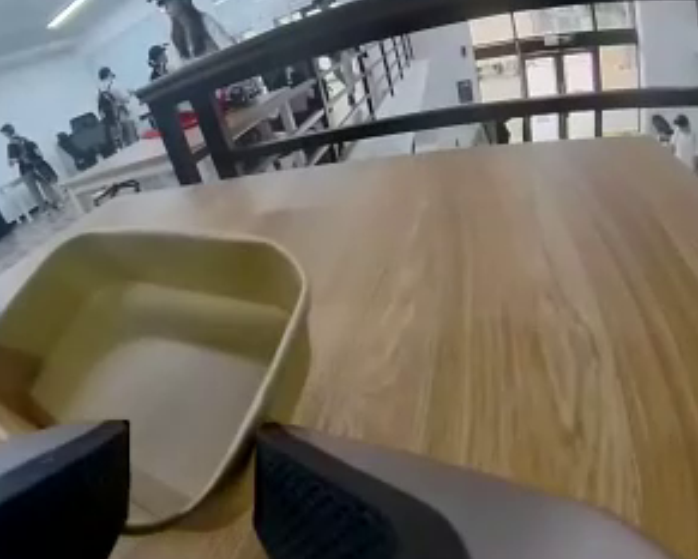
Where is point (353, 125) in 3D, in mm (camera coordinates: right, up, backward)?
(23, 307, -721)

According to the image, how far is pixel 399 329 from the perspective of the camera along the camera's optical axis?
31.2 centimetres

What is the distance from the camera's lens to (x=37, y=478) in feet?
0.164

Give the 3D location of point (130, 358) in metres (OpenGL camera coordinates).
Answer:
(-0.093, -0.038, -0.138)

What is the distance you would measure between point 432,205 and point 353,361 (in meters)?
0.252

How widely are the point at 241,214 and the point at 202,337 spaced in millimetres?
442

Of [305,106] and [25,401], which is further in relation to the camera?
[305,106]

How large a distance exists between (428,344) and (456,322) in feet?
0.106

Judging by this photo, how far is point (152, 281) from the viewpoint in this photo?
148 millimetres

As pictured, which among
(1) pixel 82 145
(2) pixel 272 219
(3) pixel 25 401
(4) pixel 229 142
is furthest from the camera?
(1) pixel 82 145

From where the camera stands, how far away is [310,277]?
0.388 metres

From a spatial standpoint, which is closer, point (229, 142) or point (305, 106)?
point (229, 142)

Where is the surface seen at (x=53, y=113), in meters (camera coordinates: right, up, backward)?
(-4.239, 2.541, -3.813)

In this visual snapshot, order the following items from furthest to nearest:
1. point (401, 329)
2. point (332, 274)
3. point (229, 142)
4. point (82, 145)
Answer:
point (82, 145) → point (229, 142) → point (332, 274) → point (401, 329)

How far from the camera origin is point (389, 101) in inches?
143.74

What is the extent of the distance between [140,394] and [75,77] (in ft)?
21.215

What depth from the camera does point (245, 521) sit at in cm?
19.4

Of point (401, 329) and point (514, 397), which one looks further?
point (401, 329)

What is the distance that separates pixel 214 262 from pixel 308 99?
7.382 feet

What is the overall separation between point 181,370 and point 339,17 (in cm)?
63.8

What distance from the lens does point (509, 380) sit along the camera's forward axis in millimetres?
259

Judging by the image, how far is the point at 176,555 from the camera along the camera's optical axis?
0.572 ft

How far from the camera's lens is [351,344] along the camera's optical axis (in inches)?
12.08
